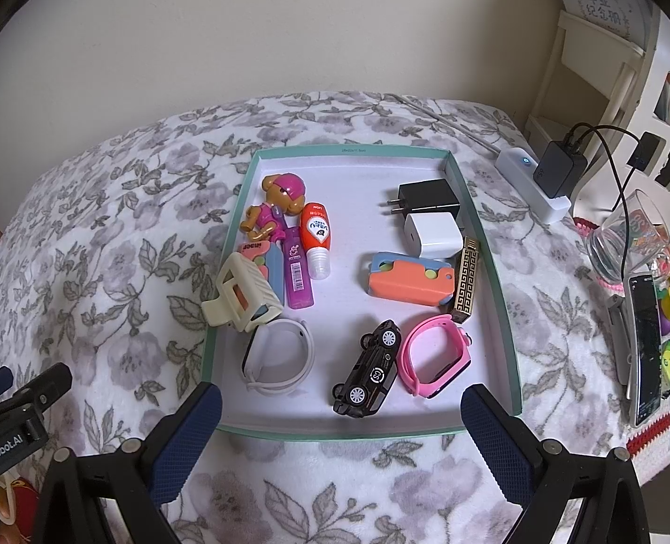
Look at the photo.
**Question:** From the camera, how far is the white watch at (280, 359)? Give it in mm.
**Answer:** I'd estimate 212 millimetres.

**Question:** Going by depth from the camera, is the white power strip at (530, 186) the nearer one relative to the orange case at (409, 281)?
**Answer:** no

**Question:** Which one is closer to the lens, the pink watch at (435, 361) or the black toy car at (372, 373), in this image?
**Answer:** The closer one is the black toy car.

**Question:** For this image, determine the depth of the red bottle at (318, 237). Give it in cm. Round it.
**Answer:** Depth: 25 centimetres.

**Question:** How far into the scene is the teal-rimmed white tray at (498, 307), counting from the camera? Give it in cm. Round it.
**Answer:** Estimated at 21 centimetres.

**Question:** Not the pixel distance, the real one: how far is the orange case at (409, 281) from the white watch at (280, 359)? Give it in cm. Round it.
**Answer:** That's roughly 12 centimetres.

